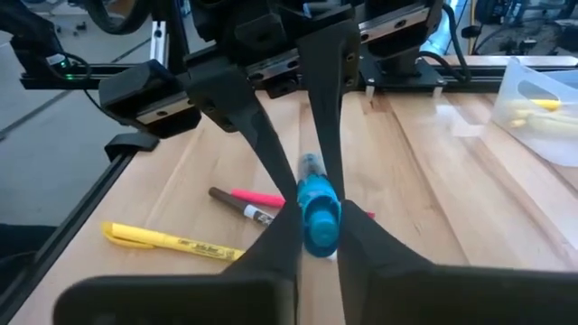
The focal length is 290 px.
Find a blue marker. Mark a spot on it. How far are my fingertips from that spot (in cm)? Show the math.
Where the fingertips would meet: pixel (314, 213), depth ≈ 10.9 cm
Blue marker: pixel (318, 199), depth ≈ 10.0 cm
Ahead = object depth - fingertip depth = 10.0 - 10.9 = -0.9 cm
Right of the fingertips ≈ 0.1 cm
Down from the fingertips ≈ -0.6 cm
Distance = sqrt(ahead^2 + right^2 + down^2) = sqrt((-0.9)^2 + 0.1^2 + (-0.6)^2) = 1.1 cm
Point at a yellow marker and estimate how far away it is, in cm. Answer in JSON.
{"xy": [133, 237], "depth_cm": 24.1}
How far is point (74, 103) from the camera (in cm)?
223.8
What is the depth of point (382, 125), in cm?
39.3
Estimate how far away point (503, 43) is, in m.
2.273
